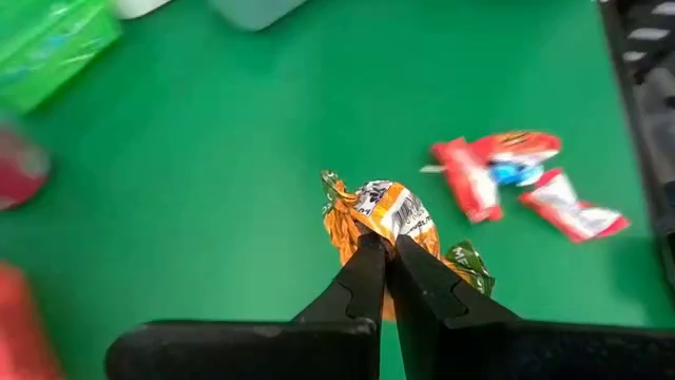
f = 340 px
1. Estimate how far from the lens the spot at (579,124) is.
319 mm.
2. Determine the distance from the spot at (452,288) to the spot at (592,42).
424 mm.
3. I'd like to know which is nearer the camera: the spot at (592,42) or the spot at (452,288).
The spot at (452,288).
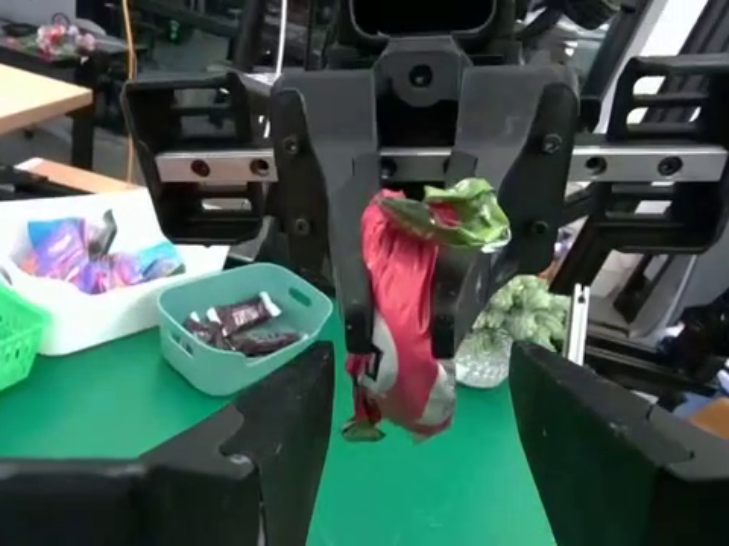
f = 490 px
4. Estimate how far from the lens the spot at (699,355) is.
681 mm.
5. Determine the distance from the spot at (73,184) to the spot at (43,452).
457 mm.
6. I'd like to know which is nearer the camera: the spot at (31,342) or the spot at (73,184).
The spot at (31,342).
